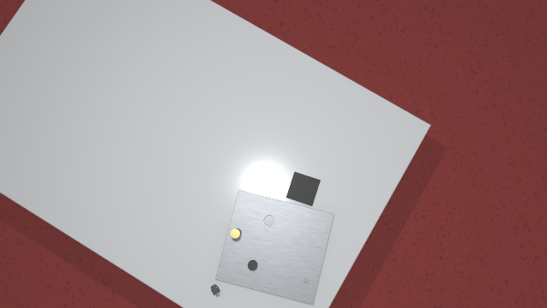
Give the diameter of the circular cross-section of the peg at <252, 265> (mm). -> 20 mm
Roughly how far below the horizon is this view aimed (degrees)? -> 82 degrees
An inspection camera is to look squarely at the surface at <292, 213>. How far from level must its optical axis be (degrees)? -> 90 degrees
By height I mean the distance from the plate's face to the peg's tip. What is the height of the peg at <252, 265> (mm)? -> 11 mm
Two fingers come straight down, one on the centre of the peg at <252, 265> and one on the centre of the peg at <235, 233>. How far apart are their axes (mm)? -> 74 mm
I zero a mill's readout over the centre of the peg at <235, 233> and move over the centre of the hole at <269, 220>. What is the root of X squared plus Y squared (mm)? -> 72 mm
